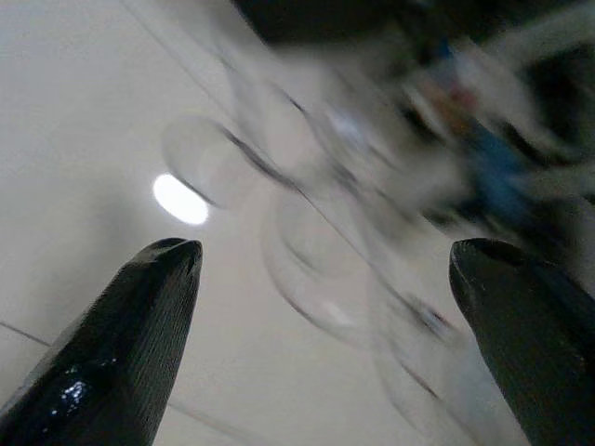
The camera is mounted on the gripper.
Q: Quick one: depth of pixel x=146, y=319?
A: around 6.6 cm
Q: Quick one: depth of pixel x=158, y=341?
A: around 7.2 cm
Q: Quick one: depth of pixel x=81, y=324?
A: around 6.3 cm
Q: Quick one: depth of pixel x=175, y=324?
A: around 8.3 cm
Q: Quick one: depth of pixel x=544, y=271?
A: around 7.3 cm
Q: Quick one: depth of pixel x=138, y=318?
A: around 6.4 cm
